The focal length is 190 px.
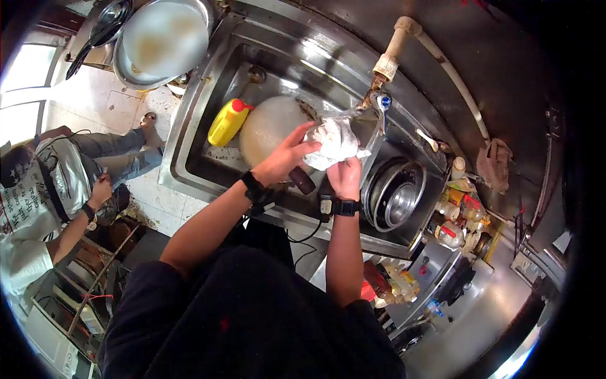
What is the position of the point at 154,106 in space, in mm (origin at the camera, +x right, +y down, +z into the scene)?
(-841, -534, 993)

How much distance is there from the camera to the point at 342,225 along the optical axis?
41.0cm

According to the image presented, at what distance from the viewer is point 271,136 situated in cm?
54.1

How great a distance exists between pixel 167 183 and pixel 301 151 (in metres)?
0.414

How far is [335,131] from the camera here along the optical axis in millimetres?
343

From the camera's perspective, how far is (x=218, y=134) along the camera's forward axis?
463 millimetres

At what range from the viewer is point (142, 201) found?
46.81 inches

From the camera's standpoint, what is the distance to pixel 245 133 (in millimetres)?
544

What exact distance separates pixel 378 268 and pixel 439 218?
1.187 feet

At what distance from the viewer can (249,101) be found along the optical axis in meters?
0.653

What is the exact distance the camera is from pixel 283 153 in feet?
1.141

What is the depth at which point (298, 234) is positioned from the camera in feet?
2.356

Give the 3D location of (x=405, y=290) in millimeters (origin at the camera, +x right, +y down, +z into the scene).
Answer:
(527, 436, 615)

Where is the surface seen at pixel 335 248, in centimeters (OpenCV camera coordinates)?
(12.1, 13.6, 41.2)

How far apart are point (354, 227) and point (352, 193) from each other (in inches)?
2.97

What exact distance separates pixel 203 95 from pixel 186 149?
0.159 metres

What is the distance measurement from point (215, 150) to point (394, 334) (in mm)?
2305
